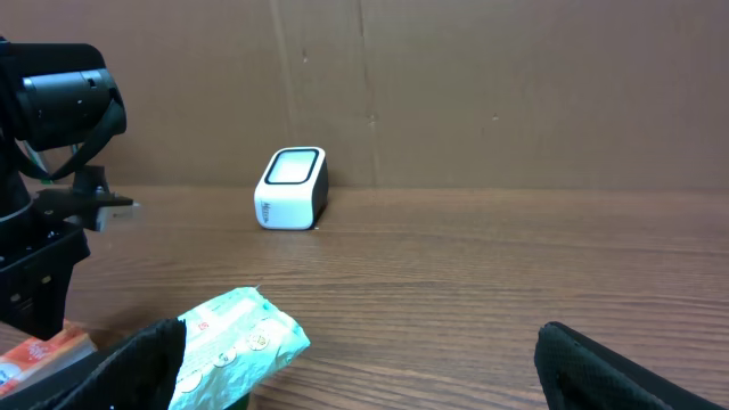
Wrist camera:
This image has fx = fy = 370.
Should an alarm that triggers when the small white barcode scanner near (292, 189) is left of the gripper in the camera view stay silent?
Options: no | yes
no
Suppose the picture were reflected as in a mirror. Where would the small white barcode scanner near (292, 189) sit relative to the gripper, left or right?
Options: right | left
right
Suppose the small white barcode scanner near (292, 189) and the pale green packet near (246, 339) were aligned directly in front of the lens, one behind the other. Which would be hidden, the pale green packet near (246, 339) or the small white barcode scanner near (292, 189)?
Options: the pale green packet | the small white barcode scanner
the small white barcode scanner
